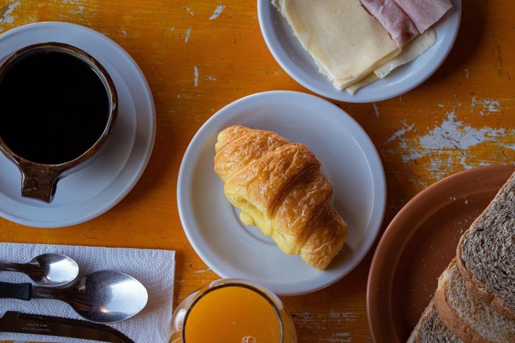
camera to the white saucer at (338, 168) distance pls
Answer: 52.5 cm.
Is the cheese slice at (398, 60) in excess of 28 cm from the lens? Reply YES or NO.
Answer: YES.
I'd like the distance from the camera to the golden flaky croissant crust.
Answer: 47.6 cm.
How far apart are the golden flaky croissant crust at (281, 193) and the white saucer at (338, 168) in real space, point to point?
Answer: 7.0 cm.
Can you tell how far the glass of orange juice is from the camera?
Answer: 45.9 cm.
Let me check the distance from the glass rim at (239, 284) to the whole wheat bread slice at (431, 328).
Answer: 15.2 cm.
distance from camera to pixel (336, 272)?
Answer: 50.1 cm.
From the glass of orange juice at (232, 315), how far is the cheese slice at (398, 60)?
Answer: 24.0 cm.
